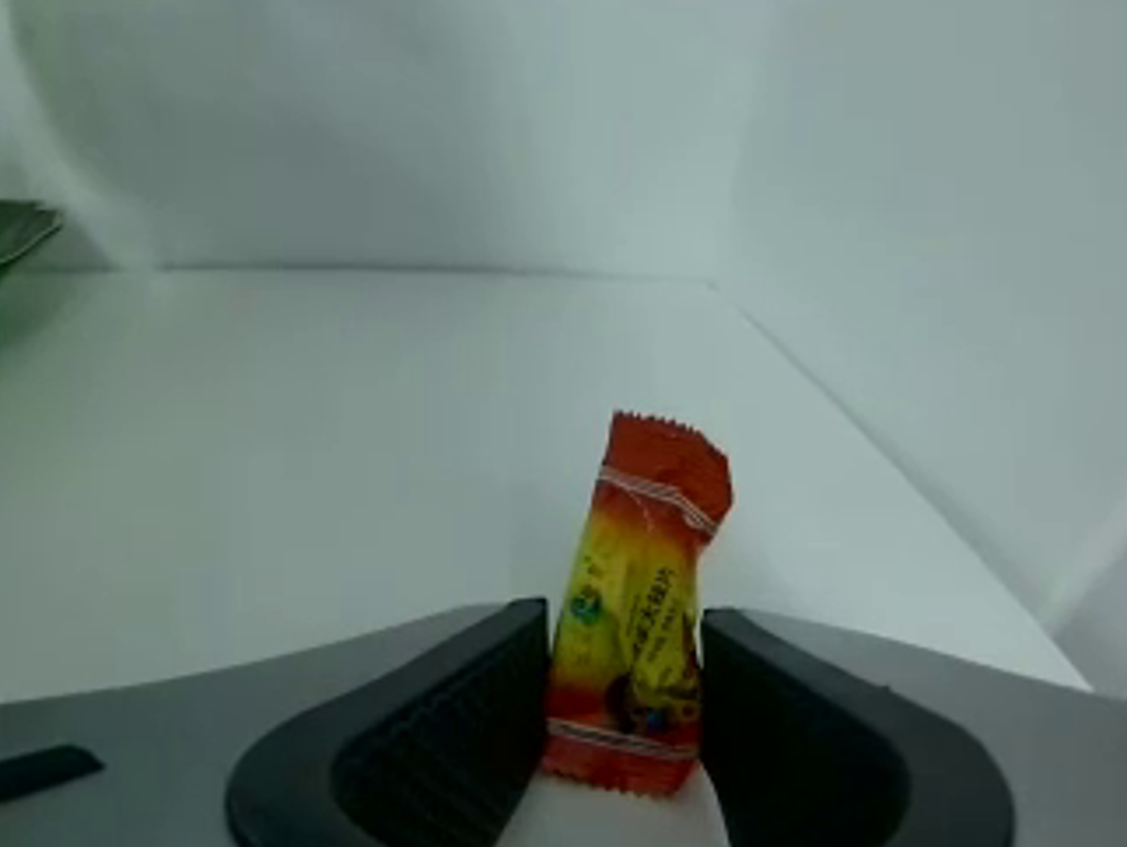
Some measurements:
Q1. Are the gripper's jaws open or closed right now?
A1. The jaws are partly open, with a gap between their tips.

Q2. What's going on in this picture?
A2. A gripper's two dark jaws are on either side of a small red-orange and yellow wrapped packet on a plain white surface with white walls behind, and part of something dark green shows at the left edge.

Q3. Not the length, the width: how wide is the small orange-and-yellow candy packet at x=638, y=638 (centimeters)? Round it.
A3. Around 3 cm.

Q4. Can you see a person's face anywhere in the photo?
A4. No, there isn't one.

